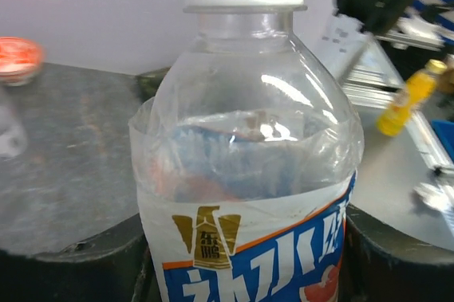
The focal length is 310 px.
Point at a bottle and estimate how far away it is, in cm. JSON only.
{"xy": [418, 88], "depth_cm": 73.4}
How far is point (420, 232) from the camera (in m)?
0.659
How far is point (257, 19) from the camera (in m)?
0.074
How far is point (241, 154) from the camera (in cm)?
6.9
